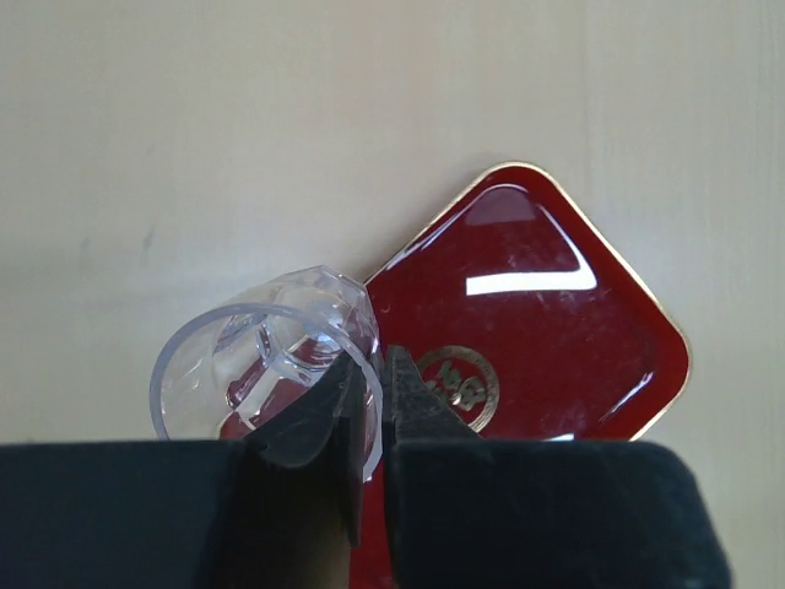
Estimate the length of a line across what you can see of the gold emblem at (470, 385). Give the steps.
True size ≈ 5.0 cm
Endpoints: (431, 351), (496, 409)
Size in the image = sqrt((496 - 431)^2 + (409 - 351)^2) = 87 px
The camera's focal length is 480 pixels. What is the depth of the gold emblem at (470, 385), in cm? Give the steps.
Distance from the camera = focal length * true size / size in the image = 480 * 5.0 / 87 = 27.6 cm
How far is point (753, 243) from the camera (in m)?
0.284
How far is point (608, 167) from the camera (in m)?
0.276
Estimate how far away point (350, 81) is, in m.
0.263
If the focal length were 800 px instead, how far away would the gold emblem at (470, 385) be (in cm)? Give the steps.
Distance from the camera = focal length * true size / size in the image = 800 * 5.0 / 87 = 46.0 cm
